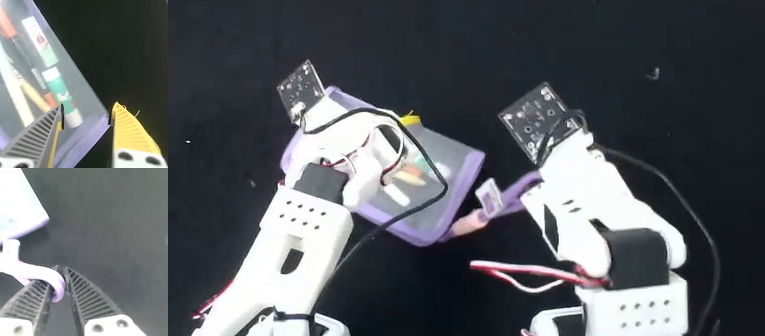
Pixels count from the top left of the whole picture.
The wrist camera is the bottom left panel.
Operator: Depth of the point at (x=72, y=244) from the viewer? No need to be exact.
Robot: 28 centimetres
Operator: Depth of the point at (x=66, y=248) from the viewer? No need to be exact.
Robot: 27 centimetres
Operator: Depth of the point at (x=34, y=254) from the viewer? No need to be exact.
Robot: 25 centimetres
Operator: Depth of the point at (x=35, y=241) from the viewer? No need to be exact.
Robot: 26 centimetres
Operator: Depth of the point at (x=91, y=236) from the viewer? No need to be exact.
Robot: 29 centimetres
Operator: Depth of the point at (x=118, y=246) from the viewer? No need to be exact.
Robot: 31 centimetres
